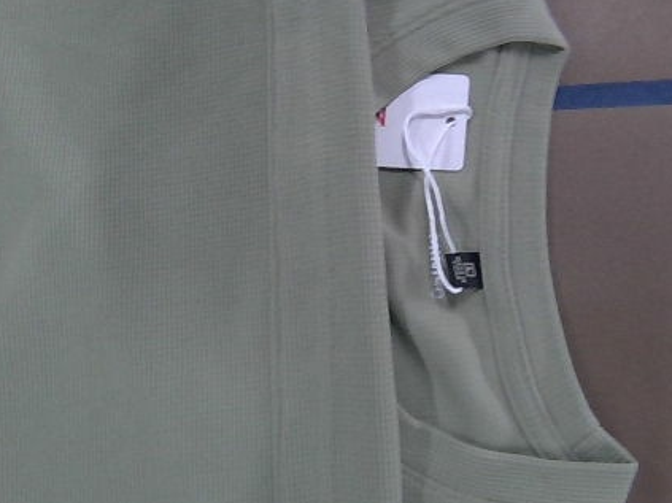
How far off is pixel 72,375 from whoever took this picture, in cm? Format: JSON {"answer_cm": 30.3}
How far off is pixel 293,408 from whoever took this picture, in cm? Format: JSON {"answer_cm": 28.4}
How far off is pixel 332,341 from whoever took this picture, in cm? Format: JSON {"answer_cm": 28.2}
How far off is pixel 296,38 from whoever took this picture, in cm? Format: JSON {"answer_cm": 29.9}
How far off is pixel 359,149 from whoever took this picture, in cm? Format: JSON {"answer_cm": 28.8}
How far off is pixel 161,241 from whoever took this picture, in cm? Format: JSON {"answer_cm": 30.1}
